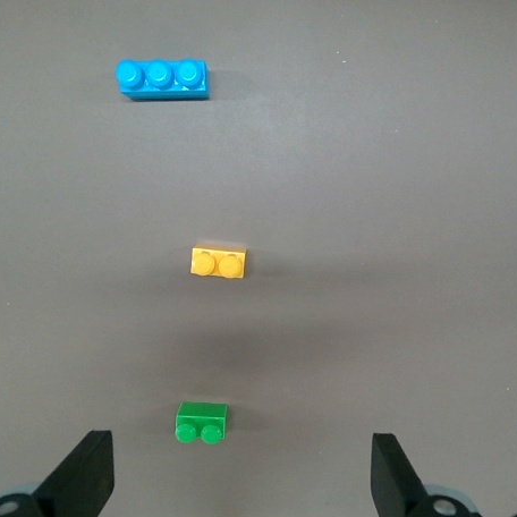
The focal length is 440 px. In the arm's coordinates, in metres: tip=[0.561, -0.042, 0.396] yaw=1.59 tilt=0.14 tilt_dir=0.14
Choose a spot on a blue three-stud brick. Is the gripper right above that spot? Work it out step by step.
Blue three-stud brick: pixel (144, 79)
Where the gripper would land: (258, 253)
Error right in the image ≈ -0.118 m
Error up in the image ≈ 0.200 m
Image right, in the arm's axes = (cos(yaw), sin(yaw)) = (cos(1.59), sin(1.59)) = (-0.019, 1.000)
Image up, in the arm's axes = (-sin(yaw), cos(yaw)) = (-1.000, -0.019)
Move = error right × image right + error up × image up = -0.118 × (-0.019, 1.000) + 0.200 × (-1.000, -0.019) = (-0.198, -0.122) m
Target = tip + move = (0.561, -0.042) + (-0.198, -0.122) = (0.363, -0.164) m
Distance to move = √((-0.198)² + (-0.122)²) = 0.233 m
Lined up (within 0.02 m)? 0.233 ≥ 0.02, so no
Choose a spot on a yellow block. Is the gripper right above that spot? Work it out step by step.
Yellow block: pixel (209, 260)
Where the gripper would land: (258, 253)
Error right in the image ≈ -0.057 m
Error up in the image ≈ 0.001 m
Image right, in the arm's axes = (cos(yaw), sin(yaw)) = (cos(1.59), sin(1.59)) = (-0.019, 1.000)
Image up, in the arm's axes = (-sin(yaw), cos(yaw)) = (-1.000, -0.019)
Move = error right × image right + error up × image up = -0.057 × (-0.019, 1.000) + 0.001 × (-1.000, -0.019) = (0.000, -0.057) m
Target = tip + move = (0.561, -0.042) + (0.000, -0.057) = (0.561, -0.099) m
Distance to move = √(0.000² + (-0.057)²) = 0.057 m
Lined up (within 0.02 m)? 0.057 ≥ 0.02, so no
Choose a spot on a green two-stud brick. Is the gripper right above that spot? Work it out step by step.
Green two-stud brick: pixel (202, 420)
Where the gripper would land: (258, 253)
Error right in the image ≈ -0.076 m
Error up in the image ≈ -0.207 m
Image right, in the arm's axes = (cos(yaw), sin(yaw)) = (cos(1.59), sin(1.59)) = (-0.019, 1.000)
Image up, in the arm's axes = (-sin(yaw), cos(yaw)) = (-1.000, -0.019)
Move = error right × image right + error up × image up = -0.076 × (-0.019, 1.000) + (-0.207) × (-1.000, -0.019) = (0.208, -0.072) m
Target = tip + move = (0.561, -0.042) + (0.208, -0.072) = (0.769, -0.114) m
Distance to move = √(0.208² + (-0.072)²) = 0.220 m
Lined up (within 0.02 m)? 0.220 ≥ 0.02, so no
